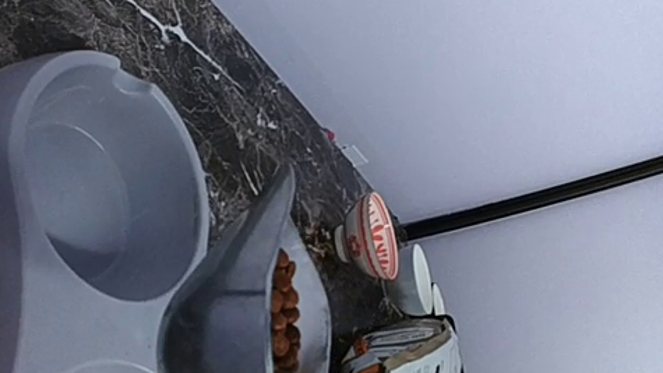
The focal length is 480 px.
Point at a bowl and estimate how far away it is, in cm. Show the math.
Location: (364, 239)
Edge pixels: (356, 202), (374, 277)
Size in the image = sqrt((374 - 356)**2 + (277 - 202)**2) = 77 px
True size ~ 9.4 cm
Depth = focal length * true size / size in the image = 480 * 9.4 / 77 = 58.6 cm
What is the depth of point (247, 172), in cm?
44.9
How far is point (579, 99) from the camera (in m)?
0.67
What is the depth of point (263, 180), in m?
0.47
